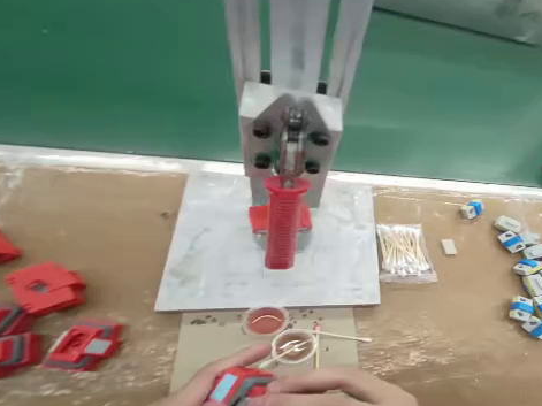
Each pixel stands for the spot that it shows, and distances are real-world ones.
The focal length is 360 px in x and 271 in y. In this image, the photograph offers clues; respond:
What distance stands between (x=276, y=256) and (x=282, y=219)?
0.039 m

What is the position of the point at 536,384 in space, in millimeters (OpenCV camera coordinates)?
(275, 266, 301)

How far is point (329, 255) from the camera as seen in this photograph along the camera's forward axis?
0.388m

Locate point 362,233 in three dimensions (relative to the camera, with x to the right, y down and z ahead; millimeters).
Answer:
(97, 45, 404)

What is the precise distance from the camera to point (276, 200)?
233mm

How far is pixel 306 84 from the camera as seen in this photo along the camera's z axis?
0.253 metres

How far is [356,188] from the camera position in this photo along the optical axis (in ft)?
1.474

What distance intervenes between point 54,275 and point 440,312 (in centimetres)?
35.5

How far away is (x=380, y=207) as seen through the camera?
0.449 meters

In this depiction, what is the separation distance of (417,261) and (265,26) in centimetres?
30.9

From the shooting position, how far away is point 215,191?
0.428m

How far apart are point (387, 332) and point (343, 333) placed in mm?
46

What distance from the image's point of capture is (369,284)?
0.364 m

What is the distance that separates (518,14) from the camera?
706 millimetres

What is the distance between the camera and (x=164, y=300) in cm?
37.1

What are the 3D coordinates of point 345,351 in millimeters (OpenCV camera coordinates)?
(66, 193, 340)
